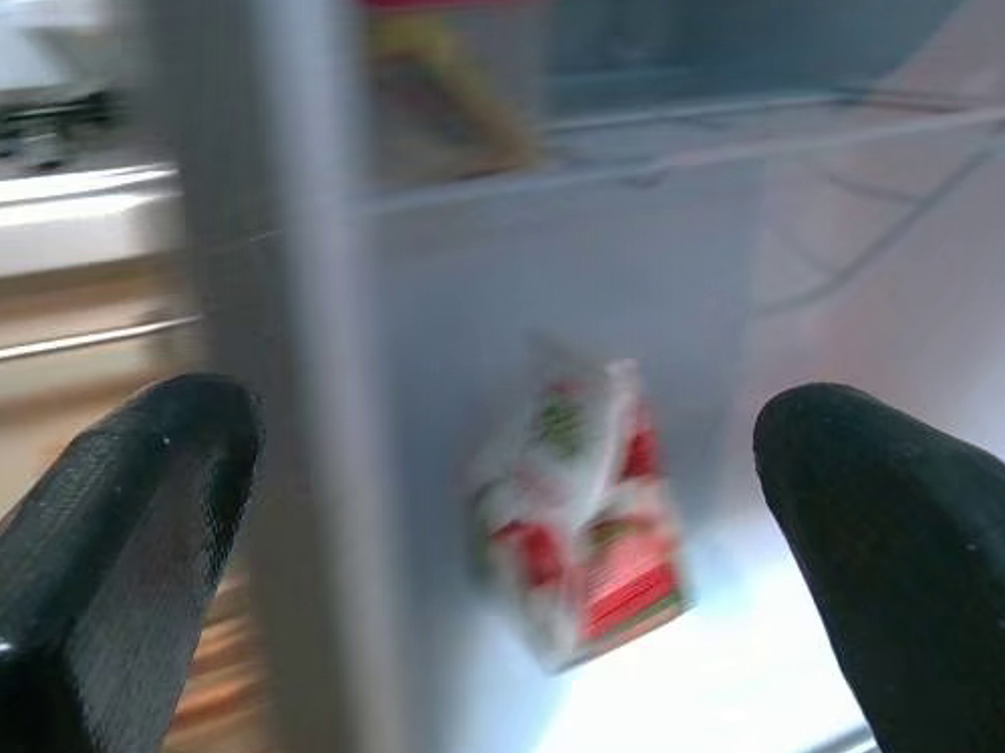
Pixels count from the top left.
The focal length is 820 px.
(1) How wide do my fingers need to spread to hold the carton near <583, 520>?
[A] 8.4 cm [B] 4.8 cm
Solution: [A] 8.4 cm
